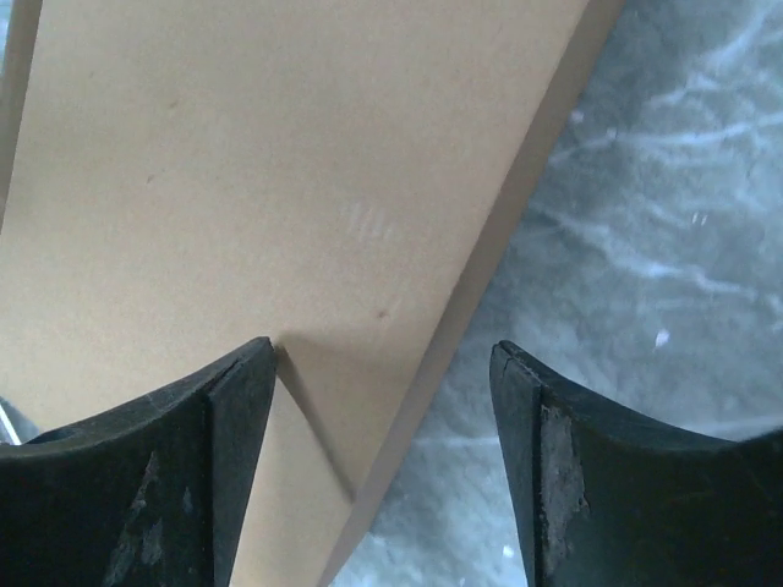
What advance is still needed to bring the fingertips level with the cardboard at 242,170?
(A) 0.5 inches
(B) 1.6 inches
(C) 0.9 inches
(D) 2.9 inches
B

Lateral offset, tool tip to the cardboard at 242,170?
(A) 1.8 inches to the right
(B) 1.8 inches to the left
B

